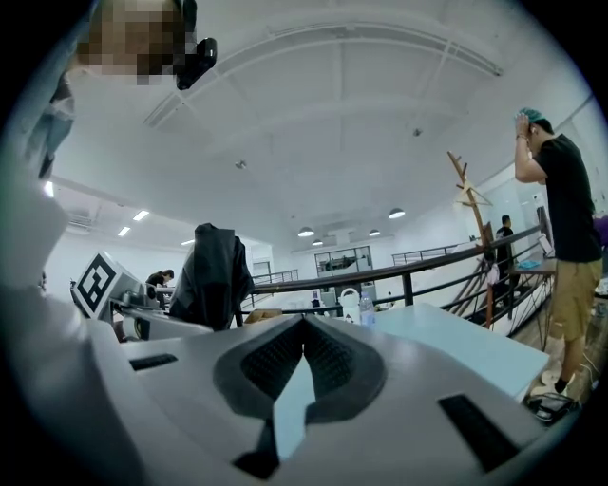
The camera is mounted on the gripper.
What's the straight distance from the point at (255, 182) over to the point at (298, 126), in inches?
73.5
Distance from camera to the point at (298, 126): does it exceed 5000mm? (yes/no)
No.
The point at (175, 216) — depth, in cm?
198.6
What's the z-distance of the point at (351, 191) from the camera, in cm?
460.4
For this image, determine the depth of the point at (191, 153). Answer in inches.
79.0
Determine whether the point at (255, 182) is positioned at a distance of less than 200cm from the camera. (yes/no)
No.
